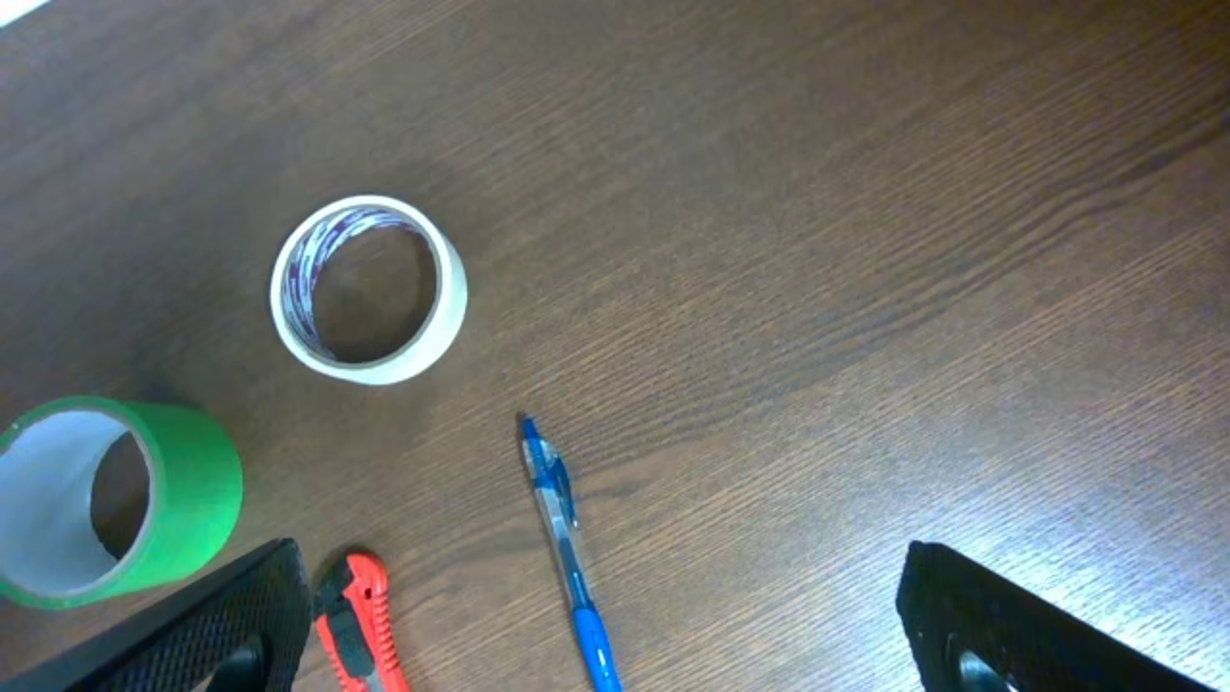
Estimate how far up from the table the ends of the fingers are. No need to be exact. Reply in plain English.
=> I'd estimate 0.20 meters.
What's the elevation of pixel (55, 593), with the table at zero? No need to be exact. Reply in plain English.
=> It's 0.05 meters up.
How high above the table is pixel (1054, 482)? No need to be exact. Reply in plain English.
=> It's 0.00 meters up.
